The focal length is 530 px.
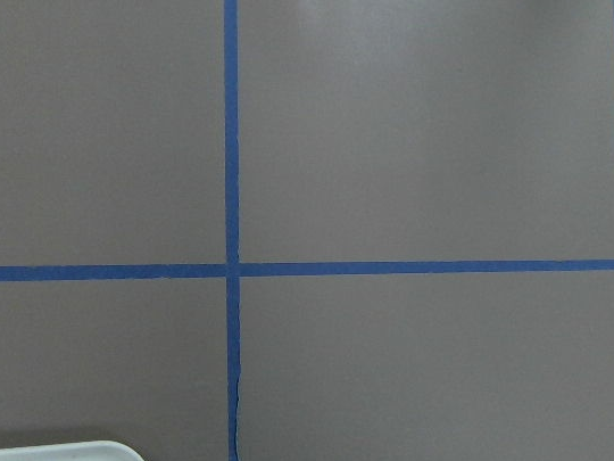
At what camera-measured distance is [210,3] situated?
40.8 cm

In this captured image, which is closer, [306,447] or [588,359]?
[306,447]

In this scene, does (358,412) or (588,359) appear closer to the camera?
(358,412)

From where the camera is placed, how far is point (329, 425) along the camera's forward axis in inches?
15.98

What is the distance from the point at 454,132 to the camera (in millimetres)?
465

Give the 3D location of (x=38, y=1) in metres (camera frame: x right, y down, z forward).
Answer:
(-0.185, -0.157, 0.371)

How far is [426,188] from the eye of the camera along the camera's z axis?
0.452 meters

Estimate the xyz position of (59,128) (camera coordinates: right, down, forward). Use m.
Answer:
(-0.169, -0.070, 0.367)

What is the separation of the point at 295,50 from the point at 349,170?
104 mm

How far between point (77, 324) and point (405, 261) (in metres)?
0.253

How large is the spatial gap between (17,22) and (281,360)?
29.9 centimetres

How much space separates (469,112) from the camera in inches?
18.57

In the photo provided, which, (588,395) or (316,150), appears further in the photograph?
(588,395)

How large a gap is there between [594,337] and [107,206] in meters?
0.445

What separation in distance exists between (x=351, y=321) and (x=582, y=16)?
1.260ft

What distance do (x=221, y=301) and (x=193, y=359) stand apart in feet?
0.150

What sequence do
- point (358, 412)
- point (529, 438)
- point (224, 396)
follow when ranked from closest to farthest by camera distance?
point (224, 396), point (358, 412), point (529, 438)

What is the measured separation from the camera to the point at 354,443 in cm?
41.1

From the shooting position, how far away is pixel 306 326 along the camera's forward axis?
1.339ft

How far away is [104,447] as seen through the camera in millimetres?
352

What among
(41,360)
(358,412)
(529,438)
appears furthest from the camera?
(529,438)

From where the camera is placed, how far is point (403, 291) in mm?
436

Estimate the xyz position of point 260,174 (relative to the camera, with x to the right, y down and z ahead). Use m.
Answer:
(-0.035, -0.043, 0.408)
